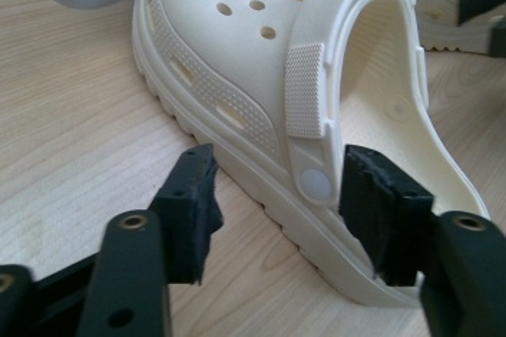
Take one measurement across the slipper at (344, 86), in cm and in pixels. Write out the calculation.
Actual span ≈ 12.2 cm
Edges: (240, 185), (415, 19)
Span in the image = √((415 - 240)² + (185 - 19)²) = 241 px
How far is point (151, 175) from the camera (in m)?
0.174
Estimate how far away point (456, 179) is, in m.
0.167
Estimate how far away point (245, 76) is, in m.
0.143
